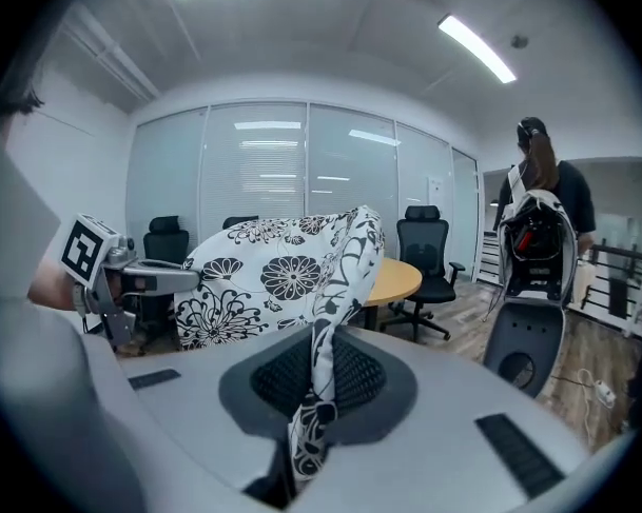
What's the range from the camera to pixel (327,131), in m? 1.413 meters.
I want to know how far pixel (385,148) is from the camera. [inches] 61.2 inches.
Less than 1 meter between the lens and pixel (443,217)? Nope.
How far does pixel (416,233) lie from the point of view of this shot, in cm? 143.8 centimeters.
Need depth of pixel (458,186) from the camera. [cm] 187.8 centimeters.
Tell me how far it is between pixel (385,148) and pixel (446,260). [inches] 72.6 inches.
